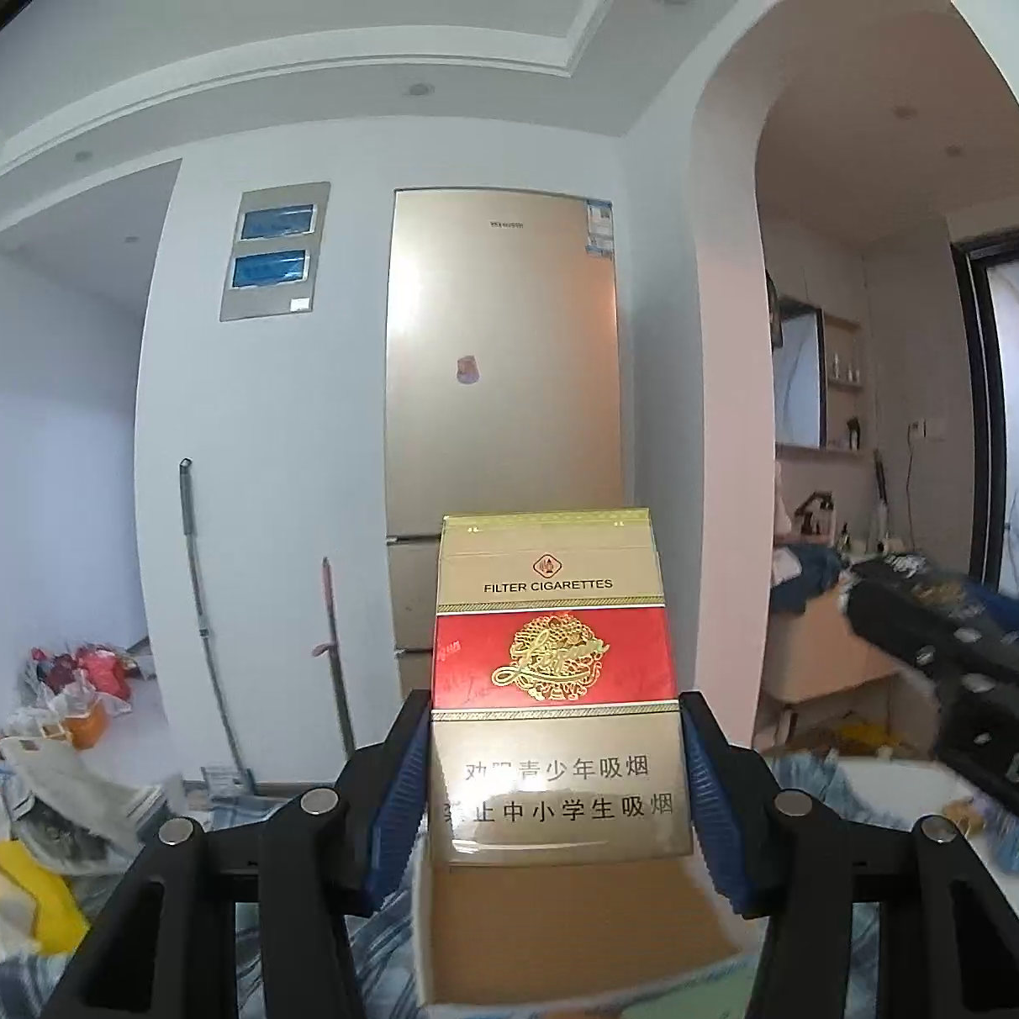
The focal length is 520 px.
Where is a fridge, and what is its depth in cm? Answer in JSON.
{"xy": [503, 415], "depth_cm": 106.5}
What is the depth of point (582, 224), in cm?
102.9
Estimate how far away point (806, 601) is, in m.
1.398
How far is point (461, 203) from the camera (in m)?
0.952
